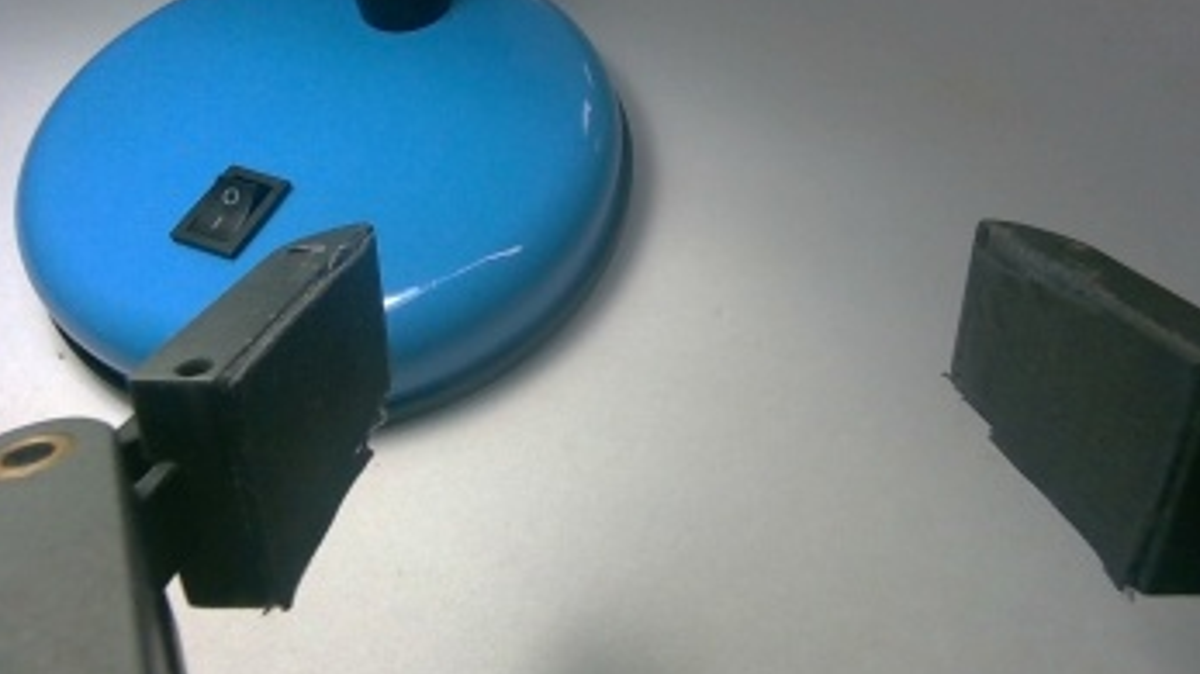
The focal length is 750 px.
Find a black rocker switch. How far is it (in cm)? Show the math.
Position in the image: (240, 202)
Edges: (201, 246), (264, 173)
Apparent size = √((264 - 201)² + (246 - 173)²) = 96 px
Physical size ≈ 2.0 cm
Depth = focal length · physical size / apparent size = 750 · 2.0 / 96 = 15.6 cm
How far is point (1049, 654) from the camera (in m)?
0.131
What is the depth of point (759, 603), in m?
0.136
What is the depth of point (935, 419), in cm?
15.6
